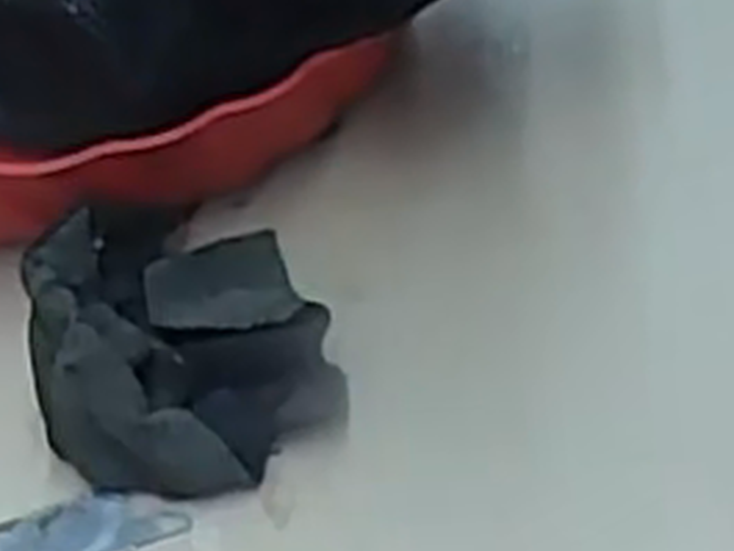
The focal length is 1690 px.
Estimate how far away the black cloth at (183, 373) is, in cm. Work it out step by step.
Edge pixels: (31, 373), (340, 373)
Actual size: about 8.2 cm
Size in pixels = 340 - 31 = 309 px
Distance = focal length * actual size / size in pixels = 1690 * 8.2 / 309 = 44.8 cm
